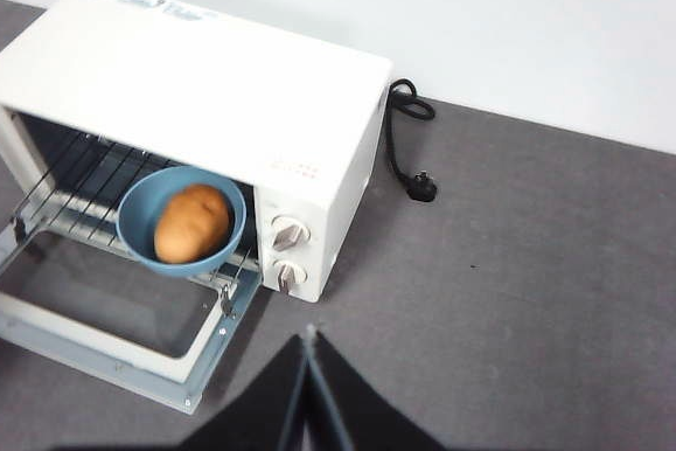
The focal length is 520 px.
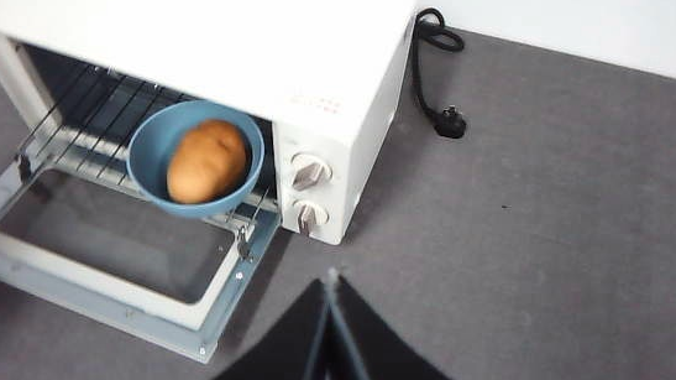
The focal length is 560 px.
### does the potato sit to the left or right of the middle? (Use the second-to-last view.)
left

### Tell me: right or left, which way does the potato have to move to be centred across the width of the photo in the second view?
right

